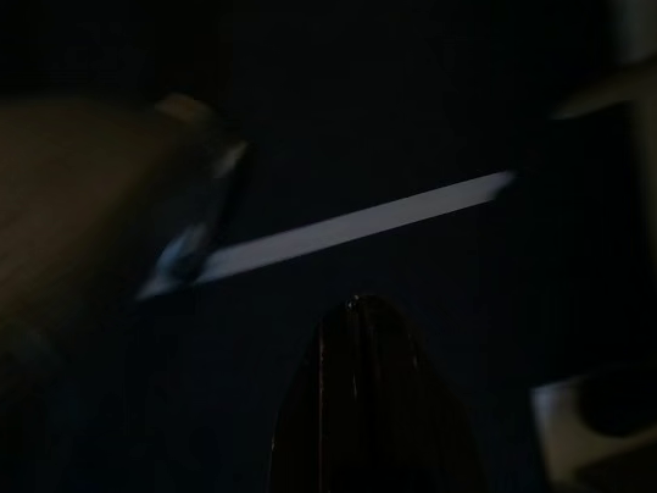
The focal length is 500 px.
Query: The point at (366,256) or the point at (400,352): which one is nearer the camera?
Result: the point at (400,352)
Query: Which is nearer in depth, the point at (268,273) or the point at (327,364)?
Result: the point at (327,364)
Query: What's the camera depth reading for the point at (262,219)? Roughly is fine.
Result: 567 mm
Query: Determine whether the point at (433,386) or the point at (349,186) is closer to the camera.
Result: the point at (433,386)
